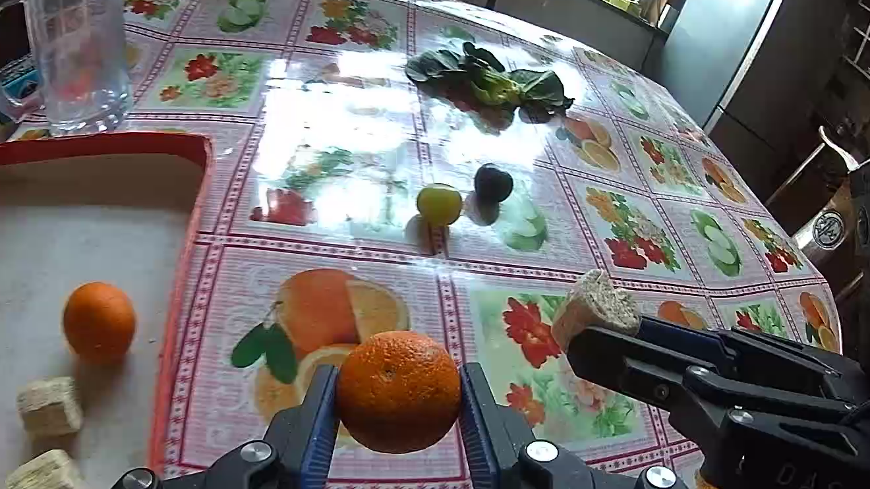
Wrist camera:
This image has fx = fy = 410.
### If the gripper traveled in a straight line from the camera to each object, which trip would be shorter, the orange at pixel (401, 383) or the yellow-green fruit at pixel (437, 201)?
The orange.

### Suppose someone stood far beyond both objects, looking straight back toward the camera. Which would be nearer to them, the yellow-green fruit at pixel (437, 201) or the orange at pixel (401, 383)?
The yellow-green fruit.

